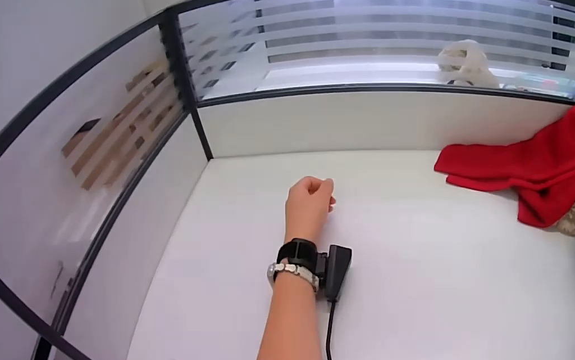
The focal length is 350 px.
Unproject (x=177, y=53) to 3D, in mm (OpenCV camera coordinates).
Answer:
(-225, -244, 616)

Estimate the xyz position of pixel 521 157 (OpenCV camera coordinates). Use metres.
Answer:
(0.401, -0.054, 0.505)

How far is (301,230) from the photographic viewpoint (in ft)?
1.482

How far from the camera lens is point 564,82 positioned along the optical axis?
25.50 inches

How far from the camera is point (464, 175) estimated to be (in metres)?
0.546

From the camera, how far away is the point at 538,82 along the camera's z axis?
678 millimetres

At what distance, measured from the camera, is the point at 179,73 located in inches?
24.99

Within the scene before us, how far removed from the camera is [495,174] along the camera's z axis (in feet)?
1.686

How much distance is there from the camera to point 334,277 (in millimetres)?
416

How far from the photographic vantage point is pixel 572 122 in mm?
465

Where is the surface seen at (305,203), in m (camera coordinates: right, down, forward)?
(0.025, 0.033, 0.485)

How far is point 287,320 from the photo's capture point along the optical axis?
0.361 meters
